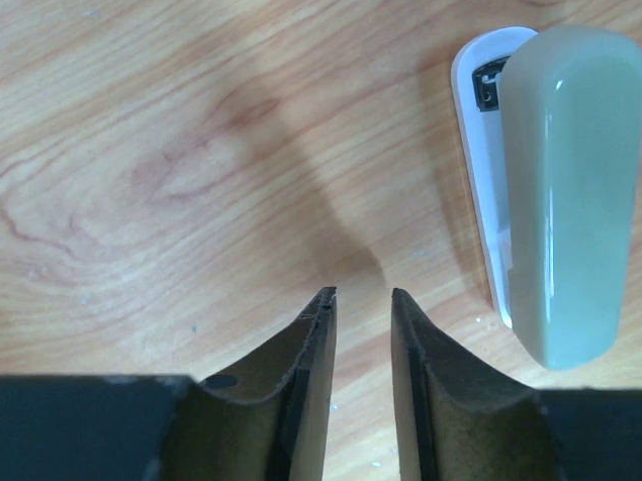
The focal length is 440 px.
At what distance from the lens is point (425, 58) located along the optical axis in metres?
0.129

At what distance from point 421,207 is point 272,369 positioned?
0.087 m

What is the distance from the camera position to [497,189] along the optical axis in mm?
140

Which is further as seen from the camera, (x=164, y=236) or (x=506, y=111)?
(x=164, y=236)

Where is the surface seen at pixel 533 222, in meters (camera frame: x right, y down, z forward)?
(0.054, -0.005, 0.106)

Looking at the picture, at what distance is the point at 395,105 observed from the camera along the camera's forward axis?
13.4cm

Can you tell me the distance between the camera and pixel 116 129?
5.19 inches

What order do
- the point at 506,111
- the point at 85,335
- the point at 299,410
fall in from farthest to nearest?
1. the point at 85,335
2. the point at 506,111
3. the point at 299,410

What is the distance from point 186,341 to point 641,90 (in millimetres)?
154

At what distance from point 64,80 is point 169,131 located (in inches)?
1.14

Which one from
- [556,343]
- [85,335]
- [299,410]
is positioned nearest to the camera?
[299,410]

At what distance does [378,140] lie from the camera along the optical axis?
138mm

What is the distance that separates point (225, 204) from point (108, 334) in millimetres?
63

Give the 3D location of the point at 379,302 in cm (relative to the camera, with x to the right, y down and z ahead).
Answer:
(2.2, 2.3, 16.1)

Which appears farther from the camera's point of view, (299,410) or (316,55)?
(316,55)

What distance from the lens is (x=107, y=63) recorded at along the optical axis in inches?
4.92

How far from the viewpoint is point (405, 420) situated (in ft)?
0.342

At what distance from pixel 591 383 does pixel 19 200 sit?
232 mm

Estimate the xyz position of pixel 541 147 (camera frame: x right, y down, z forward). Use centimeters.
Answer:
(4.9, -2.1, 9.2)

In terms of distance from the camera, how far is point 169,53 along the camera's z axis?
4.92 inches

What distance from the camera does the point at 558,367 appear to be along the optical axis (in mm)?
133

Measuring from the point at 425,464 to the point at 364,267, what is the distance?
88 millimetres
